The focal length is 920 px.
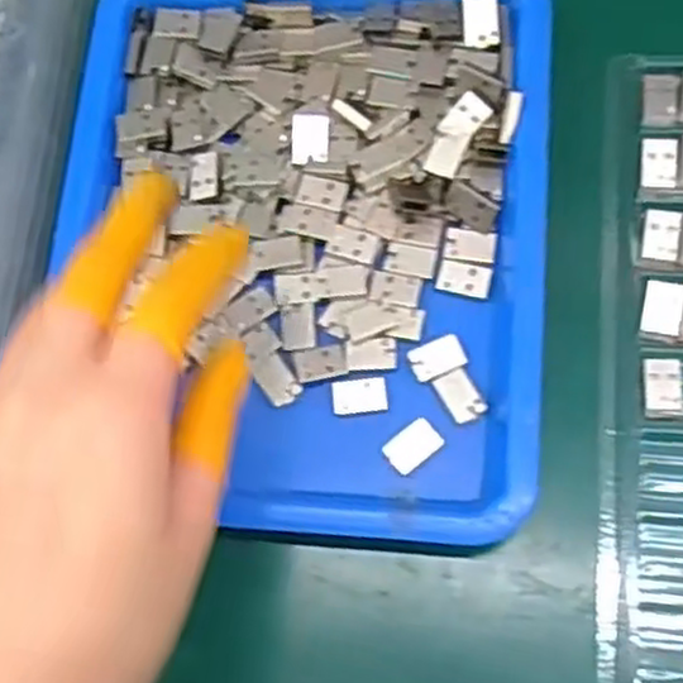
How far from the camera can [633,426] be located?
31.3cm

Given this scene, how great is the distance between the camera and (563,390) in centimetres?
32.7

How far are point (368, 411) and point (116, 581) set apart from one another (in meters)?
0.13

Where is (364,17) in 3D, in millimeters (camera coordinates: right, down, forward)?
(9, -123, 356)

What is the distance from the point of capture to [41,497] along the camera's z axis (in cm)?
21.2

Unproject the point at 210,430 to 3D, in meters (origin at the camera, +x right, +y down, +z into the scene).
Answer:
(-0.037, 0.025, 0.260)

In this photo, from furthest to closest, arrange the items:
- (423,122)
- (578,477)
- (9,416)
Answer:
(423,122) → (578,477) → (9,416)

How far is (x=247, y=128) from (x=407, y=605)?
0.614 feet

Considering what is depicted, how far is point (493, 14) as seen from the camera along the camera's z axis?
348 millimetres

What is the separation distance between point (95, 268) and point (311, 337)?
9.7 centimetres

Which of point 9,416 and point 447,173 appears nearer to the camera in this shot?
point 9,416

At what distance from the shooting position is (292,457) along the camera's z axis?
0.32m

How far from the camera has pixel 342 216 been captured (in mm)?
343

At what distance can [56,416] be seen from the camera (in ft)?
0.72

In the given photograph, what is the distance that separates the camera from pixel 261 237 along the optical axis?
13.47 inches

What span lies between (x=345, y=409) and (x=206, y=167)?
106mm

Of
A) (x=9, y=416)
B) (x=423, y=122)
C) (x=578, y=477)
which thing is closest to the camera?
(x=9, y=416)

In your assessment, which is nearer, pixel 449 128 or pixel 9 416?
pixel 9 416

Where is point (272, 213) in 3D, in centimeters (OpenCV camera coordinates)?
(-2.6, -4.8, 34.6)

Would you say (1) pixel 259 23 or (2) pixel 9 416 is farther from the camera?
(1) pixel 259 23

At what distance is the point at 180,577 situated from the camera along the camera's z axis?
235 mm

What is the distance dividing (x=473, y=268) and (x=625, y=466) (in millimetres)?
87

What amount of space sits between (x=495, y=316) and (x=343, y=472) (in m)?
0.08
